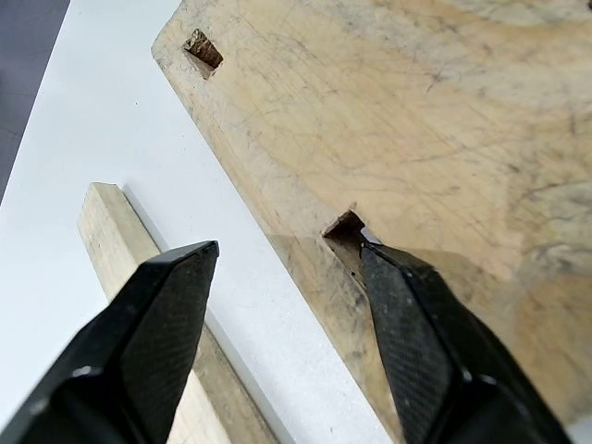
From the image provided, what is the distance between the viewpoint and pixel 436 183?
0.09 metres

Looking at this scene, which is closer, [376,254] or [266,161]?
[376,254]

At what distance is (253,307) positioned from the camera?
0.13m

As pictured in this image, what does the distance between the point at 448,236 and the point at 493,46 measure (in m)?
0.06

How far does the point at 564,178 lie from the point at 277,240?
8.8 centimetres

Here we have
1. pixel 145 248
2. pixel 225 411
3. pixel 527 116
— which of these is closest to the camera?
pixel 527 116

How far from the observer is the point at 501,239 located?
3.01 inches

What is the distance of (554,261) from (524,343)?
22 mm

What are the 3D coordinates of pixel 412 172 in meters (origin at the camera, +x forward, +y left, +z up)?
(0.090, -0.037, 0.021)

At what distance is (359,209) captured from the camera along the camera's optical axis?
97 mm

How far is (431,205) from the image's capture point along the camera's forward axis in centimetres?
8.6

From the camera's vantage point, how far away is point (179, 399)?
7.3 cm

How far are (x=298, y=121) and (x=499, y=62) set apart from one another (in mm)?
68

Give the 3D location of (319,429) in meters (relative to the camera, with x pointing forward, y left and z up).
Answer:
(0.109, -0.009, -0.075)

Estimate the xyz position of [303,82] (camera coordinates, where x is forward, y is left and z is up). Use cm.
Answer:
(11.3, -0.3, 6.2)

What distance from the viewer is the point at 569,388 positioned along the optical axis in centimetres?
6.6

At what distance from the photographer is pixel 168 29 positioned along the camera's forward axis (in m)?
0.16

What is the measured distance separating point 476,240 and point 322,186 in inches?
2.06

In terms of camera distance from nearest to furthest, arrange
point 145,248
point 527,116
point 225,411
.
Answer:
1. point 527,116
2. point 225,411
3. point 145,248

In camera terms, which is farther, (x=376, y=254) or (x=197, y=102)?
(x=197, y=102)

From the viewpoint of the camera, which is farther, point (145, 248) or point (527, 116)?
point (145, 248)

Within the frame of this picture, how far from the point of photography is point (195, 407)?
117 millimetres

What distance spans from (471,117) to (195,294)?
0.10 metres
